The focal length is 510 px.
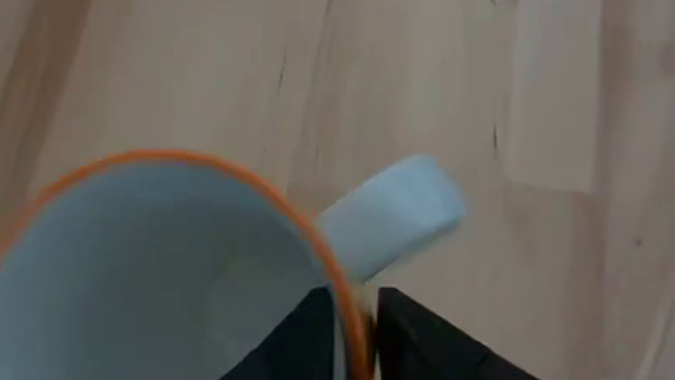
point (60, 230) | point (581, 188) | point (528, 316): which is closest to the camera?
point (60, 230)

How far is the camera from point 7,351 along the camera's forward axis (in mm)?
101

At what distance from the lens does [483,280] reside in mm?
213

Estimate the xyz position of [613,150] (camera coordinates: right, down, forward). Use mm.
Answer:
(125, -17, 237)

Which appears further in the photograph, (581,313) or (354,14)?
(354,14)

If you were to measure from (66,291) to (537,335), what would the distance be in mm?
177

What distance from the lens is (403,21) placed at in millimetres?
250

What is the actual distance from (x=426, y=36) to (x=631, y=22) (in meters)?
0.10

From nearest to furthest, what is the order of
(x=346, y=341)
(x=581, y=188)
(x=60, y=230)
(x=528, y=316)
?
(x=346, y=341) < (x=60, y=230) < (x=528, y=316) < (x=581, y=188)

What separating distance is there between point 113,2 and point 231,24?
57 millimetres

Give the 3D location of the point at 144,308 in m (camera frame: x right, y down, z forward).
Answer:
(-0.048, 0.030, 0.122)

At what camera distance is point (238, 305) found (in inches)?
5.05

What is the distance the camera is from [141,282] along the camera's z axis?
121 millimetres

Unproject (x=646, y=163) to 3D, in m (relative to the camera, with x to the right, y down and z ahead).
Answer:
(0.140, -0.012, 0.237)

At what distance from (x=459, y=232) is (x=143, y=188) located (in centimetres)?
14.4

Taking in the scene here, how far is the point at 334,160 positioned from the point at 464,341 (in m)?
0.15

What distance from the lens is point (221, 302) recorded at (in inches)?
5.07

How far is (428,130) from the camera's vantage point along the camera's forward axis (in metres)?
0.23

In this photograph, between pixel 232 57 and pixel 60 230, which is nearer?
pixel 60 230

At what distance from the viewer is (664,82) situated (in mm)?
251

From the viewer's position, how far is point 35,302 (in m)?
0.11

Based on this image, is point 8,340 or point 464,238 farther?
point 464,238

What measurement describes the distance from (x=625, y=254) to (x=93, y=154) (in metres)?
0.23
